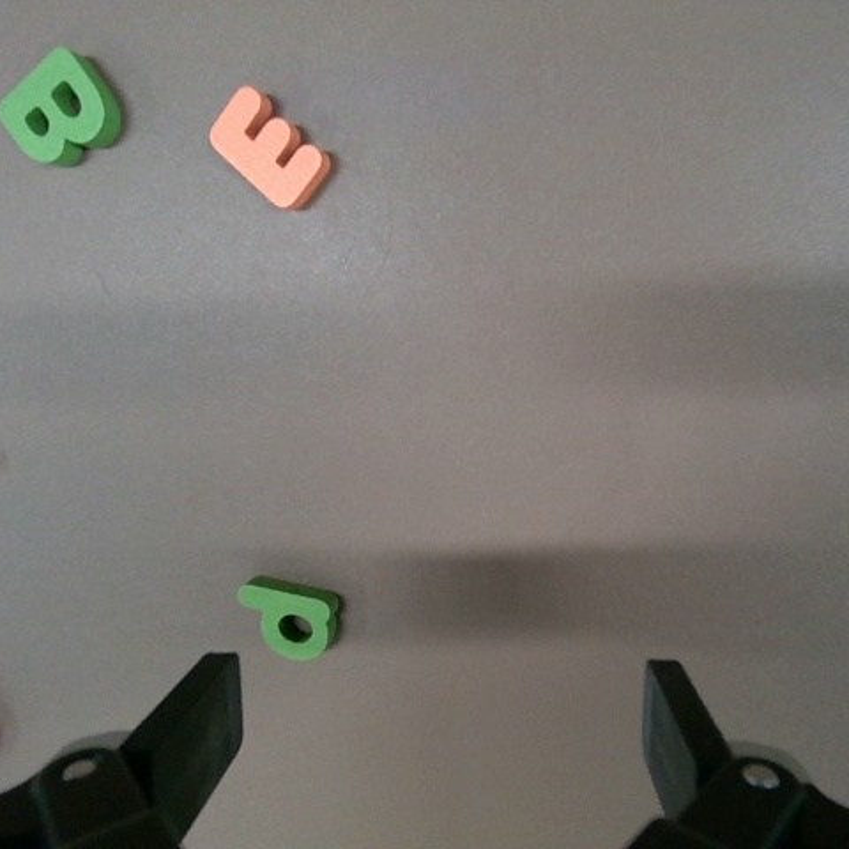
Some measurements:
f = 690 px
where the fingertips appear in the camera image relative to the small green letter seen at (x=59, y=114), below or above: Below
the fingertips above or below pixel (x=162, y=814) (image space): Above
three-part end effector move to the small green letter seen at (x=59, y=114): Left 11.5cm; up 15.2cm; forward 4.8cm
